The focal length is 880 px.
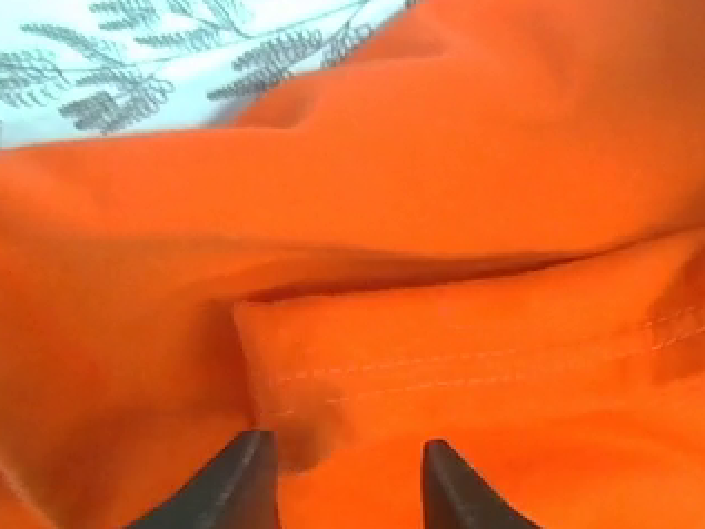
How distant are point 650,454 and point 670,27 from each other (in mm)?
103

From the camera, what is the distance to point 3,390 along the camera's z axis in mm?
140

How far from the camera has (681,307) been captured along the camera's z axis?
0.699ft

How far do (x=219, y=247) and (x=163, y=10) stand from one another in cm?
4.7

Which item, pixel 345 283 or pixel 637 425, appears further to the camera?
pixel 637 425

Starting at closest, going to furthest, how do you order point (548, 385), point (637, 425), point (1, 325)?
1. point (1, 325)
2. point (548, 385)
3. point (637, 425)

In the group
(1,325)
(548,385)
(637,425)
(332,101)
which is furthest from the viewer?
(637,425)

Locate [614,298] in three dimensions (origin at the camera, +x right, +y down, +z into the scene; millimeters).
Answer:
(61, 8, 204)

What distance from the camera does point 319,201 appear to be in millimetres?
163

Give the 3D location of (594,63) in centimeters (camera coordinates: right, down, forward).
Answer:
(5.4, -4.5, 20.0)

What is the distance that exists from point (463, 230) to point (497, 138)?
20mm

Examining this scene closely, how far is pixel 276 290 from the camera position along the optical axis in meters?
0.172

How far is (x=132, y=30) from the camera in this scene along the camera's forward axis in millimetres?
166

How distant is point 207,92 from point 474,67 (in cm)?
5.3

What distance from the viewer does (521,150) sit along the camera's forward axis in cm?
19.2

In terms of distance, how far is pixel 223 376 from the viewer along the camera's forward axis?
0.570 ft

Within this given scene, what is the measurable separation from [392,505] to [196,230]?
0.257ft

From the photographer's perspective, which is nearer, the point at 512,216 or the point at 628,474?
the point at 512,216

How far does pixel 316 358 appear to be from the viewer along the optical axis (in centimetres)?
16.5

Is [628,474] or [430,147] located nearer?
[430,147]

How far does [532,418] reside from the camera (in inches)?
7.56

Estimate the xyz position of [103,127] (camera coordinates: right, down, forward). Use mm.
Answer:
(-47, -25, 167)
